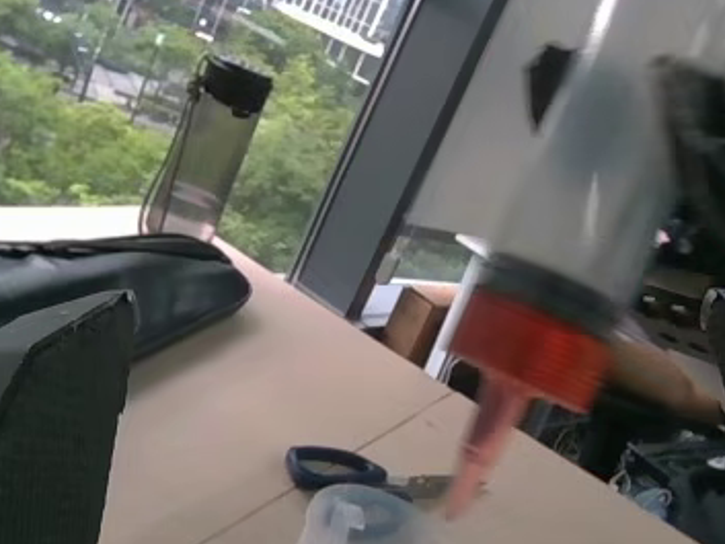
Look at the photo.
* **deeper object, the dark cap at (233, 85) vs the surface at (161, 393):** the dark cap at (233, 85)
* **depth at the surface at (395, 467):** 57.1 cm
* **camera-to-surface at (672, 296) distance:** 23.3 cm
